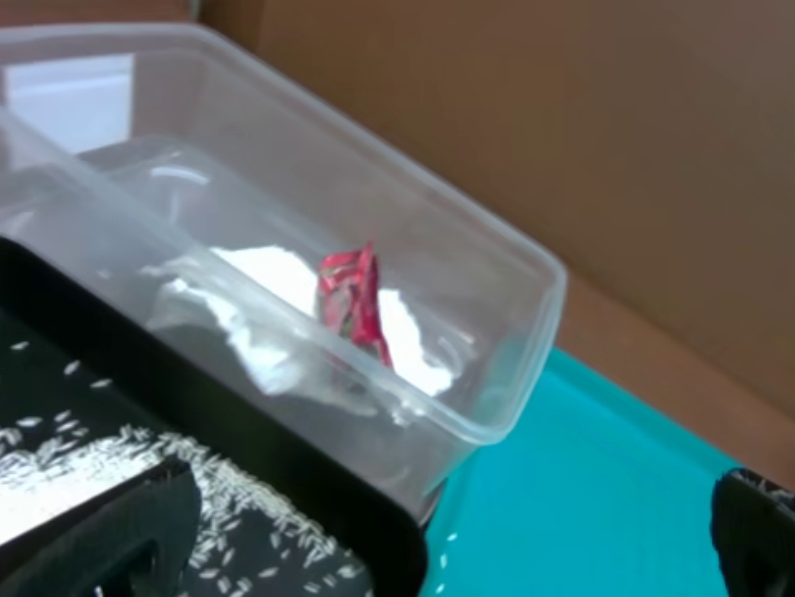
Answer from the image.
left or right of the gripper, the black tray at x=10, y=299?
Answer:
left
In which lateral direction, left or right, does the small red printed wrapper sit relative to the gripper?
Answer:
left
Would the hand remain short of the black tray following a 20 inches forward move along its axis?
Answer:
No.
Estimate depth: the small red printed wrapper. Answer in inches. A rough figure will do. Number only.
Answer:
13
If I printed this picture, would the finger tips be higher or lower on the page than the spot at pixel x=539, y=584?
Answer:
Higher.
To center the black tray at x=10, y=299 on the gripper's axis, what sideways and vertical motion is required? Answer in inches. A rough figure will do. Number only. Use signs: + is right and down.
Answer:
(-9, 2)
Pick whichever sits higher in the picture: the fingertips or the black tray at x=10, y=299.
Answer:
The black tray at x=10, y=299.
